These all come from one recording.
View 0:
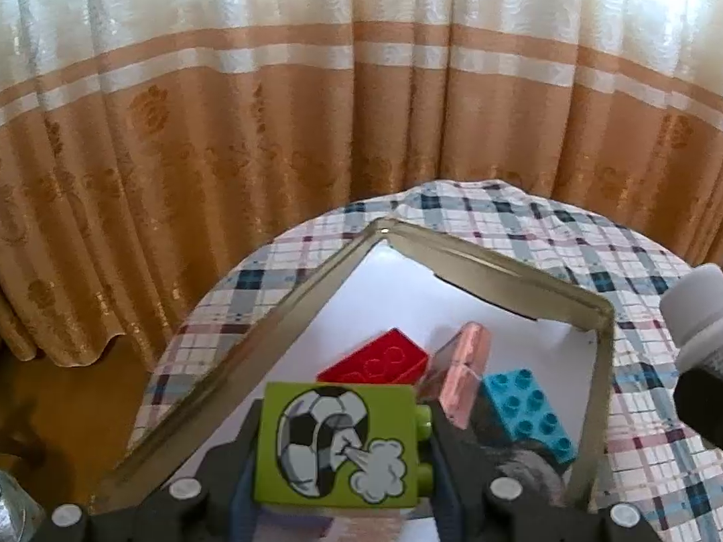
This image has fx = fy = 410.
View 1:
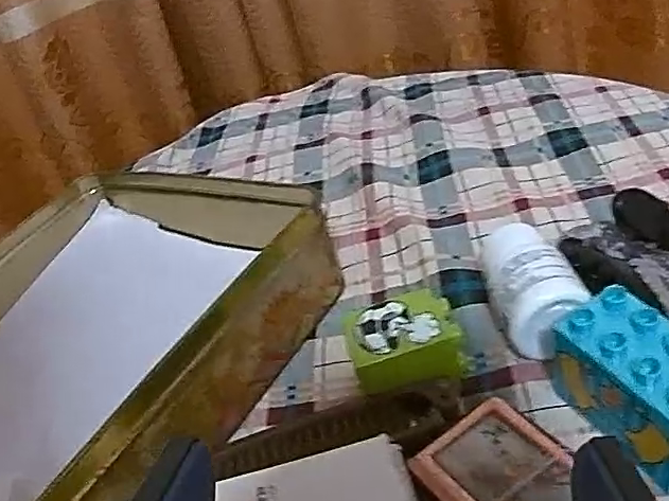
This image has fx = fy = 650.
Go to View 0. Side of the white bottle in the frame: right.
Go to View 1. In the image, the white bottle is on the right.
